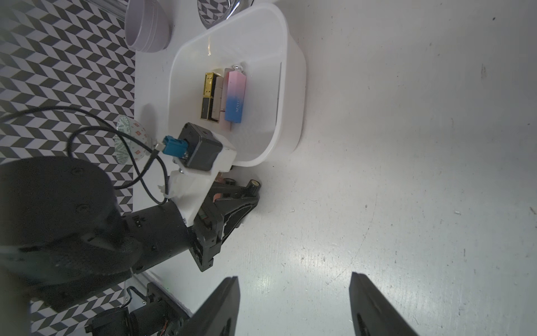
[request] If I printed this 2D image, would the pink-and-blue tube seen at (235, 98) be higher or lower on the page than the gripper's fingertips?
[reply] Higher.
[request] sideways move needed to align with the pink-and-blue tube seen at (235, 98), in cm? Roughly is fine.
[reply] 8 cm to the left.
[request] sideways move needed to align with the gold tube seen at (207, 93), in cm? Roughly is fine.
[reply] 13 cm to the left.
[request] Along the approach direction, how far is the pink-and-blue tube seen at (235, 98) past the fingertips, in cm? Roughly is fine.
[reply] 25 cm.
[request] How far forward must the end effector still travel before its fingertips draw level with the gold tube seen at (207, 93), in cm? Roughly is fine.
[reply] 28 cm.
